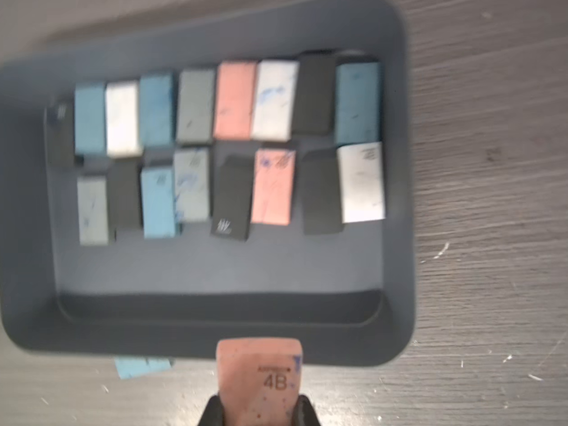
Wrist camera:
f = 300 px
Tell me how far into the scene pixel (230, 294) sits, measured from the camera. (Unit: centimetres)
around 21.2 cm
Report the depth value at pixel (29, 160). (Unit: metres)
around 0.220 m
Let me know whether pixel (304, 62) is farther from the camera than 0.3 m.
no
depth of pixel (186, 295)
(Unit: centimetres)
around 21.6 cm
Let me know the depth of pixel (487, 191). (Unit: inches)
around 7.7 in
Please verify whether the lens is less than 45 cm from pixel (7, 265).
yes
